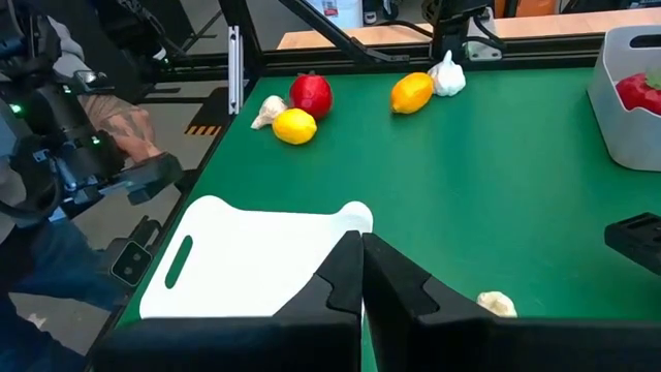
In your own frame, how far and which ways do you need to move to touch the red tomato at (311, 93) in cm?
4.3 cm left, 1.1 cm up, 42.3 cm forward
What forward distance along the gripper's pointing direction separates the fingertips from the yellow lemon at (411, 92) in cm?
Around 41.2 cm
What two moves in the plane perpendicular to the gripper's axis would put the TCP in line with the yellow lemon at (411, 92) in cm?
10.4 cm right, 1.3 cm up
